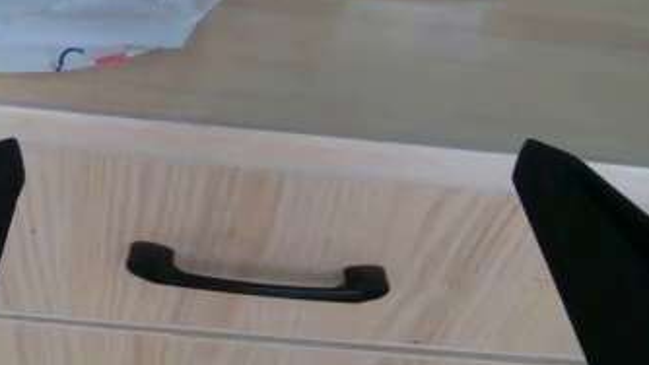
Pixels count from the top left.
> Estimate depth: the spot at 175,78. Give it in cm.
26.1 cm.
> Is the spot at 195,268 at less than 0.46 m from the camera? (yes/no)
Yes.
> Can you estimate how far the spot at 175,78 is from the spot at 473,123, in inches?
5.1 in.
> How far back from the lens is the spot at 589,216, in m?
0.112 m.
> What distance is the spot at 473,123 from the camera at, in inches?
11.4 in.
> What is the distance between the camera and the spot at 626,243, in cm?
10.4 cm.
